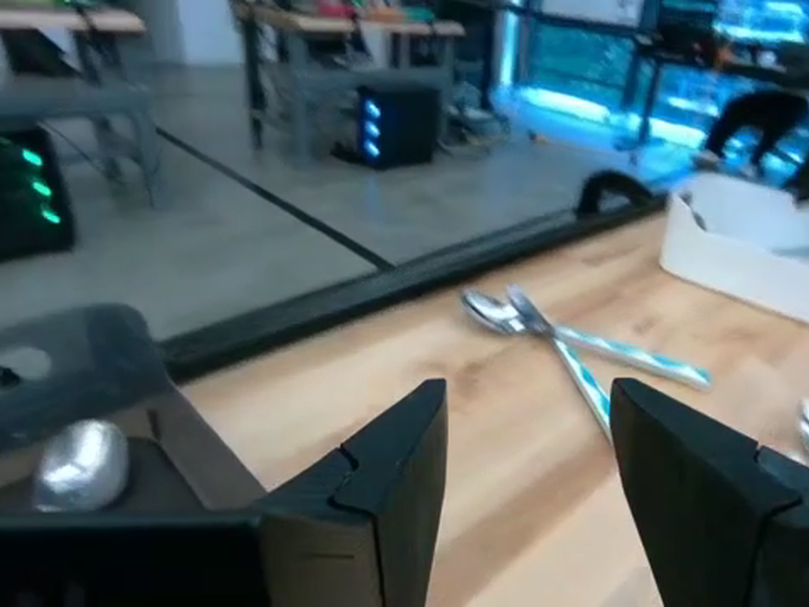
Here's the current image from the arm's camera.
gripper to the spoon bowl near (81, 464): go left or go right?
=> Left
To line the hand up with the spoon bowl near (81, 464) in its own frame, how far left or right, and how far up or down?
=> Left by 20.6 cm and down by 10.7 cm
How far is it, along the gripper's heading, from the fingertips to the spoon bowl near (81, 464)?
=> Around 12.6 cm
